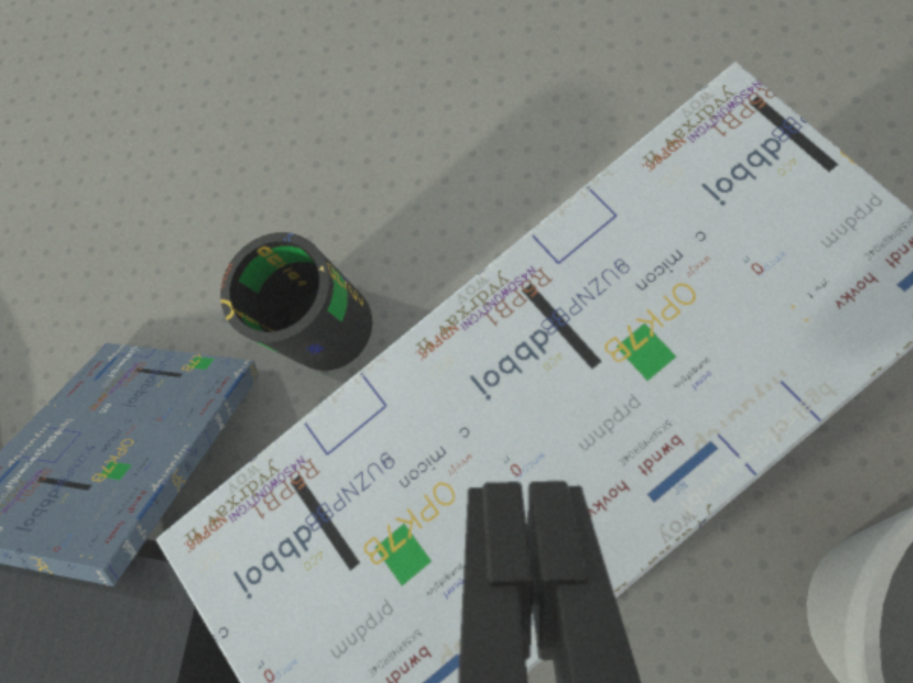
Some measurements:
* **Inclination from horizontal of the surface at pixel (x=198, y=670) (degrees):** 90°
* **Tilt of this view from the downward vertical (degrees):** 19°
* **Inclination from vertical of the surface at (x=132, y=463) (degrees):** 54°
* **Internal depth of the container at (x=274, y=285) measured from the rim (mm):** 46 millimetres
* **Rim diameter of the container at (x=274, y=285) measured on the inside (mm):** 33 millimetres
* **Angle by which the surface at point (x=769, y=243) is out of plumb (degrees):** 90°
